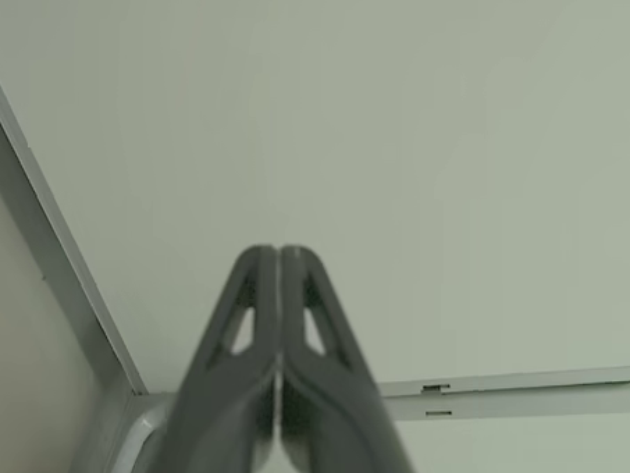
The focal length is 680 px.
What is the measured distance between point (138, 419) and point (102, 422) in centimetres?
7.3

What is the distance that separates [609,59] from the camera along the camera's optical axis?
0.616m

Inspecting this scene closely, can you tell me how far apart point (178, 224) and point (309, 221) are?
150 millimetres

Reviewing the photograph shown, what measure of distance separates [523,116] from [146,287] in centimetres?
47.2

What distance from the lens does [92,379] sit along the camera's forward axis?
37.27 inches

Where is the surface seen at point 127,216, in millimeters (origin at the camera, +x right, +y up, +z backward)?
(-213, 24, -764)

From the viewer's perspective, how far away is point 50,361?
84.7cm

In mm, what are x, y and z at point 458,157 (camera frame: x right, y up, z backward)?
(143, 79, -692)

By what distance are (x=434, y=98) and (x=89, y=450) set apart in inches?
25.97

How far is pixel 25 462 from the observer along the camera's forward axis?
0.775 m

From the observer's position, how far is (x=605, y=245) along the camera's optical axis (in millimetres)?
741

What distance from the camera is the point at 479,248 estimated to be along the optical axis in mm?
757

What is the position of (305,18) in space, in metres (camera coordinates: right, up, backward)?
(-0.008, 0.199, -0.618)

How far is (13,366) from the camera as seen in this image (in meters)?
0.772

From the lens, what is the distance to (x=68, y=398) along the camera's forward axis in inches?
34.81

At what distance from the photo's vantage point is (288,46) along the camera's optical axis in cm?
63.3

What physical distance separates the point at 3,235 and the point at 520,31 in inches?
23.73

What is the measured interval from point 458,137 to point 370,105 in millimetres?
92
